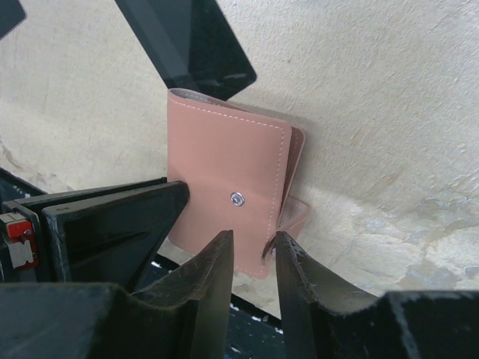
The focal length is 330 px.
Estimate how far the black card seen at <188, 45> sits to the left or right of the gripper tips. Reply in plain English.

The TCP must translate sideways to align with the black card seen at <188, 45>, by 35 mm left.

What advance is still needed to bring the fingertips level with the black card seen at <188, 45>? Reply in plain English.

The fingertips would come level with the black card seen at <188, 45> after a forward move of 91 mm.

